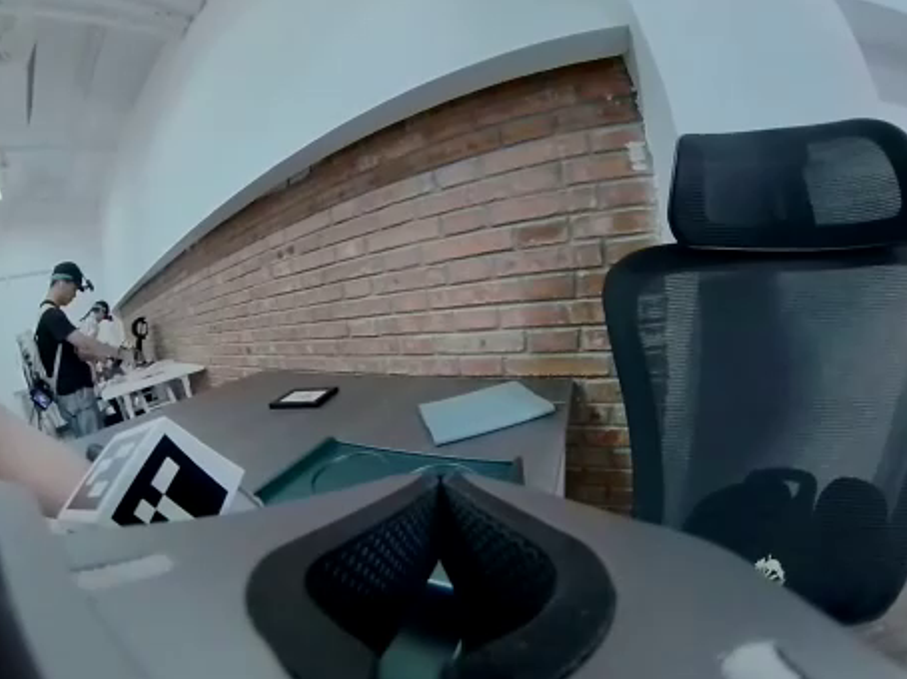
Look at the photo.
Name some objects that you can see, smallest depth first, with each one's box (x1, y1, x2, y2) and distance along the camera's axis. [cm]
green tray: [256, 437, 523, 505], 31.1 cm
light blue notebook: [420, 381, 555, 445], 51.1 cm

